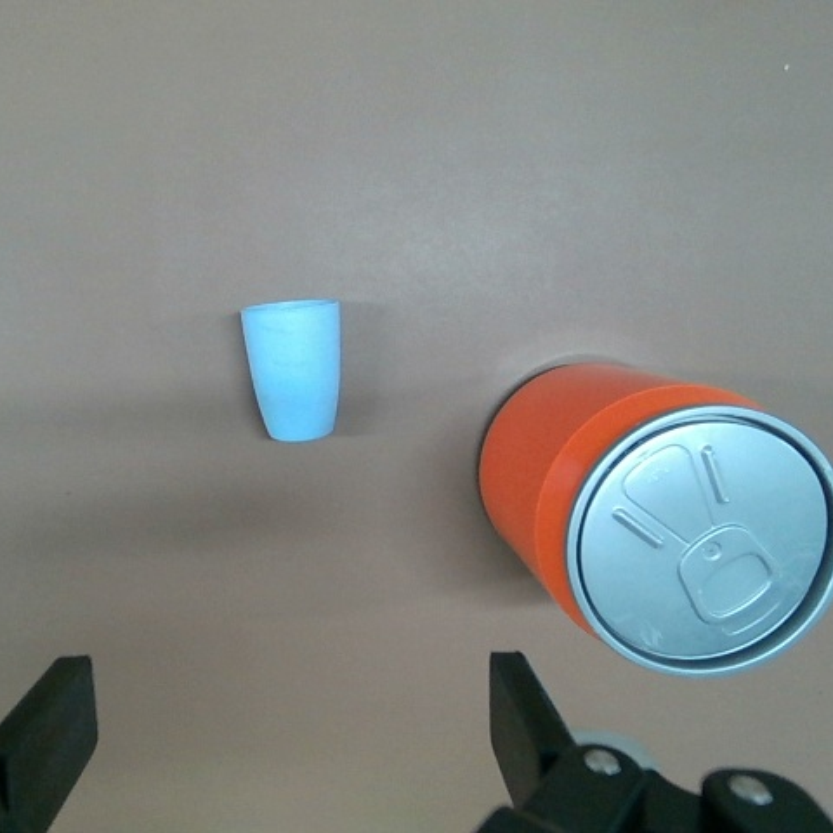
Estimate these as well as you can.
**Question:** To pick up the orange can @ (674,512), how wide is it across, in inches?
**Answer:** Approximately 6.4 inches.

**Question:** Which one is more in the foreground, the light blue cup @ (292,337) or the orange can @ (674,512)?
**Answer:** The orange can.

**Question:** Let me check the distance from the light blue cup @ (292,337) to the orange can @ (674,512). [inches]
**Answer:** My estimate is 11.0 inches.

